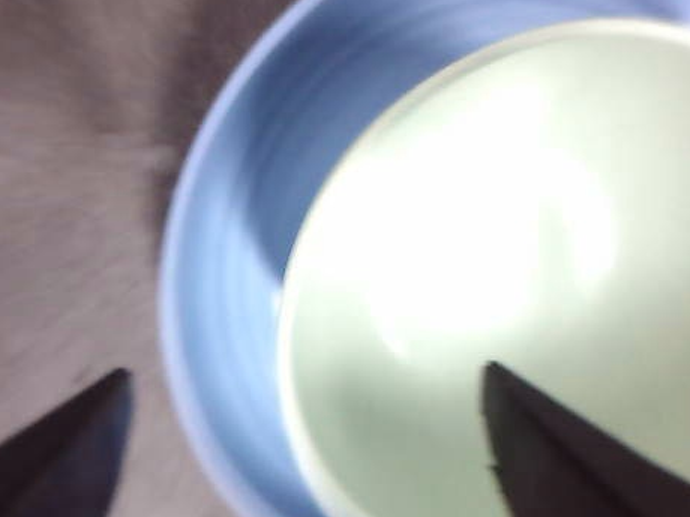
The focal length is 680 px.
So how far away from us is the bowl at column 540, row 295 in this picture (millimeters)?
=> Roughly 211 mm
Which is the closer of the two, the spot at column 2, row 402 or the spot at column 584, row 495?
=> The spot at column 584, row 495
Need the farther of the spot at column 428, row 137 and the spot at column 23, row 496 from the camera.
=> The spot at column 428, row 137
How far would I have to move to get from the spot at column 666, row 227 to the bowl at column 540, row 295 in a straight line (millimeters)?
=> Roughly 41 mm
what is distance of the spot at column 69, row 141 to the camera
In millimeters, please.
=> Roughly 180 mm
